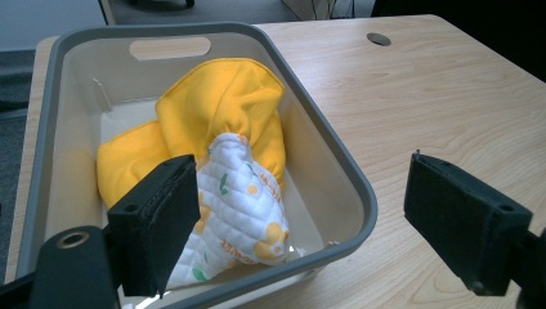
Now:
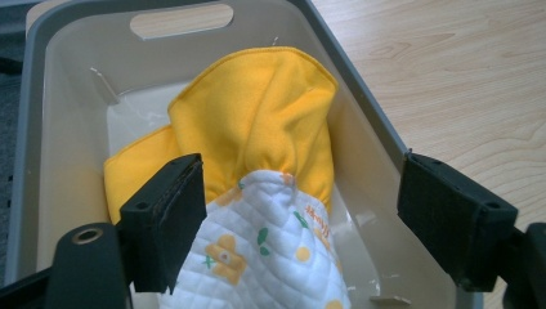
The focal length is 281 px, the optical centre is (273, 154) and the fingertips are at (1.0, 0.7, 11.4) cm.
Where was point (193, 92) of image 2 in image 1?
[177, 90]
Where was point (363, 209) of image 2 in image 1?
[312, 193]
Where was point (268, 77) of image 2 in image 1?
[232, 76]
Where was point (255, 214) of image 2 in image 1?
[219, 168]
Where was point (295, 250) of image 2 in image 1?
[246, 186]
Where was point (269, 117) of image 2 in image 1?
[231, 99]
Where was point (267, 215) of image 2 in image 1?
[227, 165]
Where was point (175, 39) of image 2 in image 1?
[164, 61]
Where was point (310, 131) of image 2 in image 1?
[262, 115]
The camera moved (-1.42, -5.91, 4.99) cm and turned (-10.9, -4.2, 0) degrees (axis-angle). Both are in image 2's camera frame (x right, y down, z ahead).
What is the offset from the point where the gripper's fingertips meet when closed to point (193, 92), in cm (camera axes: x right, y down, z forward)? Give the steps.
In image 1: (177, 90)
Lens distortion: small
Corrected for the turn = (177, 90) rotated by (10.9, 4.2, 0) degrees = (194, 33)
Parallax in y = 33 − 92 = -59 px
Pixels from centre = 33 − 154 = -121 px
Depth = (focal length × move down − pixels from centre × move ahead) ÷ parallax = (281 × (-5.91) − (-121) × 4.99) ÷ (-59) = (-1660.71 − (-603.79)) ÷ (-59) = -1056.92 ÷ (-59) = 17.9 cm
Right of the camera = (x − centre x) × depth ÷ focal length = (193 − 273) × 17.9 ÷ 281 = -5.1 cm
Down from the camera = (y − centre y) × depth ÷ focal length = (92 − 154) × 17.9 ÷ 281 = -3.9 cm
From the fingertips = (right, down, depth) − fingertips = (-5.1, -3.9, 17.9) − (1.0, 0.7, 11.4) = (-6.1, -4.6, 6.5) cm
Is that point where the fingertips would close? no
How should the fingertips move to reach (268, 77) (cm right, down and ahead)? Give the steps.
In image 1: (232, 76)
Lens distortion: small
Corrected for the turn = (232, 76) rotated by (10.9, 4.2, 0) degrees = (251, 15)
Parallax in y = 15 − 77 = -62 px
Pixels from centre = 15 − 154 = -139 px
Depth = (focal length × move down − pixels from centre × move ahead) ÷ parallax = (281 × (-5.91) − (-139) × 4.99) ÷ (-62) = (-1660.71 − (-693.61)) ÷ (-62) = -967.1 ÷ (-62) = 15.6 cm
Right of the camera = (x − centre x) × depth ÷ focal length = (268 − 273) × 15.6 ÷ 281 = -0.3 cm
Down from the camera = (y − centre y) × depth ÷ focal length = (77 − 154) × 15.6 ÷ 281 = -4.3 cm
From the fingertips = (right, down, depth) − fingertips = (-0.3, -4.3, 15.6) − (1.0, 0.7, 11.4) = (-1.3, -5.0, 4.2) cm
Is that point where the fingertips would close? no
